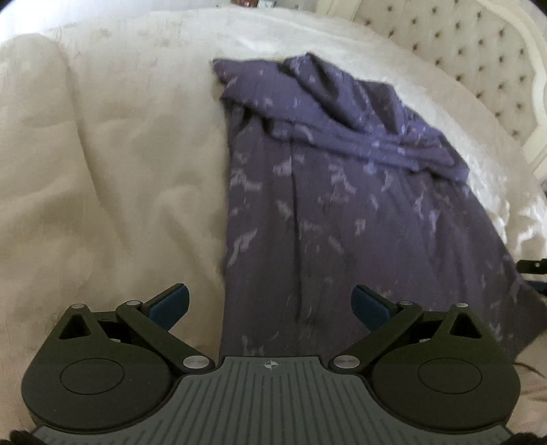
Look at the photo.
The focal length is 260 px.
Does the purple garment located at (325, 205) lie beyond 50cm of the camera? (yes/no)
no
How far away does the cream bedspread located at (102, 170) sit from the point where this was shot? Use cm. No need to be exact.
17
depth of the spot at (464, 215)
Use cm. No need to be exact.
28
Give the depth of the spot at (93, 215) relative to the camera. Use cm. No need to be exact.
15
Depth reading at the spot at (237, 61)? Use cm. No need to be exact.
32
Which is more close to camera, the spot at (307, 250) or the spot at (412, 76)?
spot at (307, 250)
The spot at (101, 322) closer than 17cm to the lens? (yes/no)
yes
